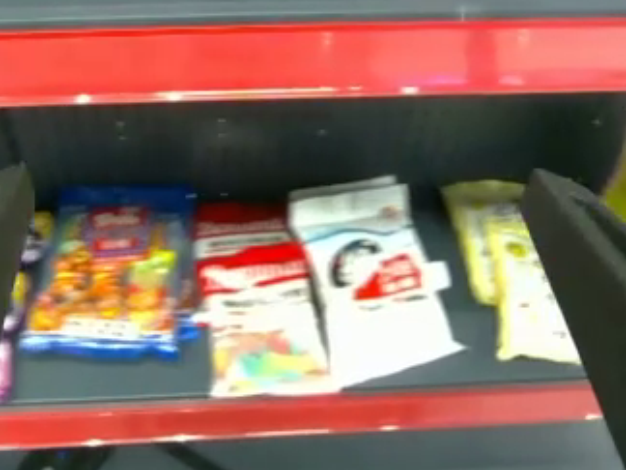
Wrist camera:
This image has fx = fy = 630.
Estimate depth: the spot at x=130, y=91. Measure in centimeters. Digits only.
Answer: 34.0
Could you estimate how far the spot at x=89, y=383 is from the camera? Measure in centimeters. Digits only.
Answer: 62.9
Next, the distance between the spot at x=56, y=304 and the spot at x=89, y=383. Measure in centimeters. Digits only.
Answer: 9.3
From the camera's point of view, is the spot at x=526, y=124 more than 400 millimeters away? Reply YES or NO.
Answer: YES.
